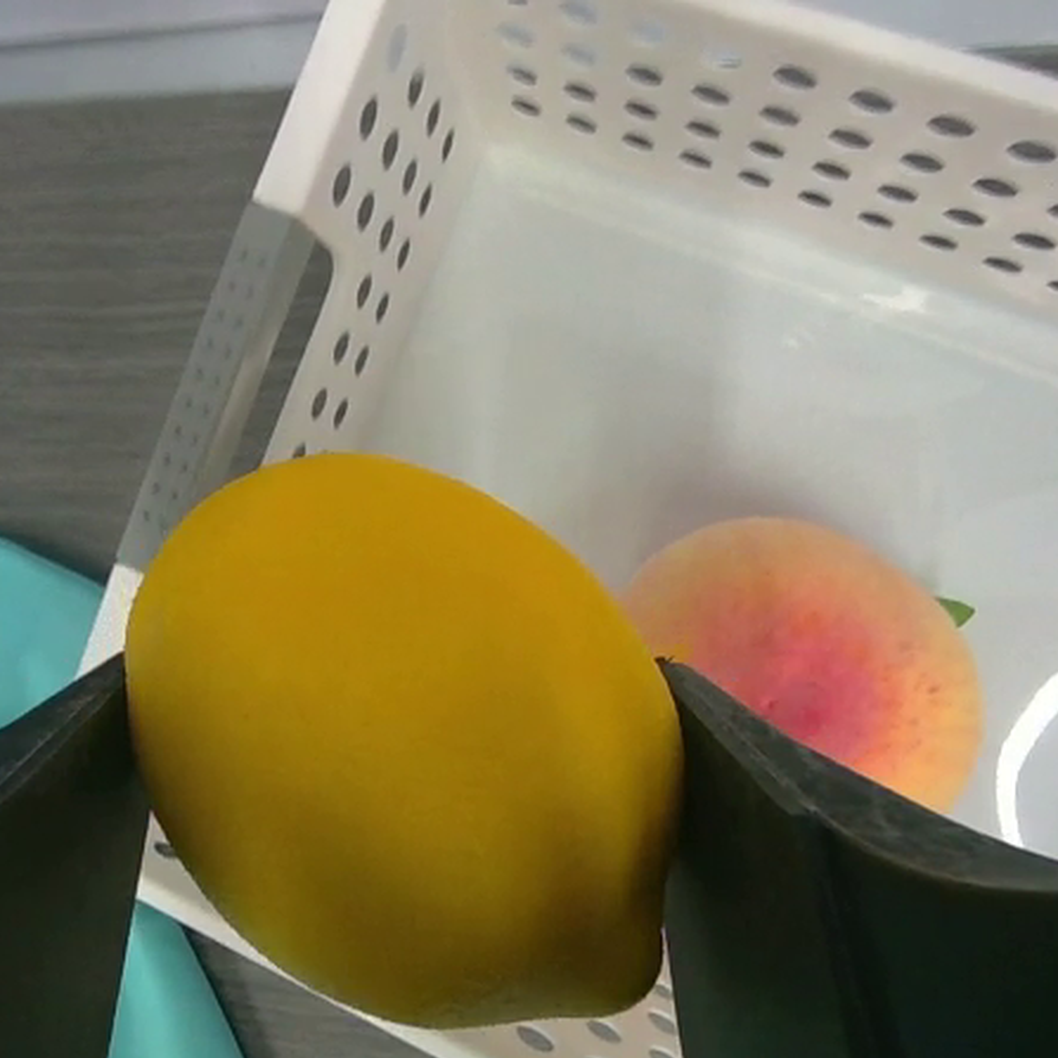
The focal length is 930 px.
What's the yellow fruit at (405,723)'s width?
approx. 6.1 centimetres
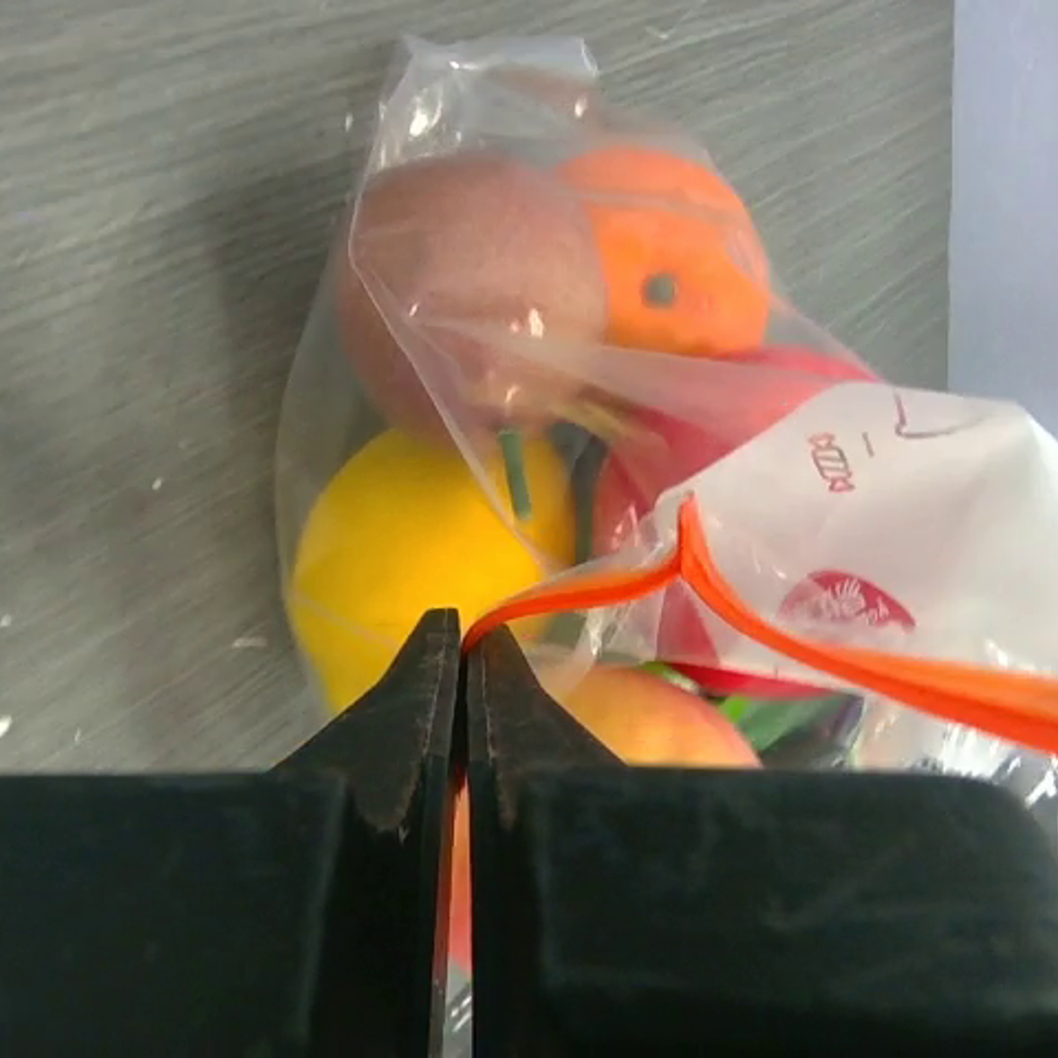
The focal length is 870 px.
What's the red fruit at (472,296)'s width?
approx. 5.6 centimetres
